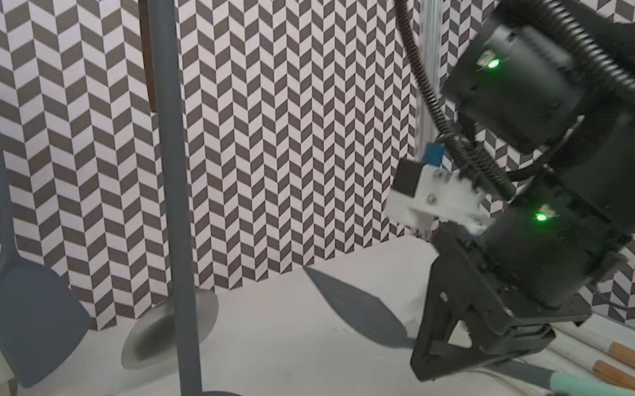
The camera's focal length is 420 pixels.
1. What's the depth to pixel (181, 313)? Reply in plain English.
The photo places pixel (181, 313) at a depth of 373 mm.
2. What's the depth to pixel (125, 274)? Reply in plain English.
The photo places pixel (125, 274) at a depth of 632 mm.
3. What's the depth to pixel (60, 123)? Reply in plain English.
The photo places pixel (60, 123) at a depth of 538 mm.
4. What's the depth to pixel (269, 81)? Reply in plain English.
The photo places pixel (269, 81) at a depth of 689 mm.
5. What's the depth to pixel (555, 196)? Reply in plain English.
The photo places pixel (555, 196) at a depth of 221 mm.
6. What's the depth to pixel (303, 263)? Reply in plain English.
The photo places pixel (303, 263) at a depth of 816 mm.
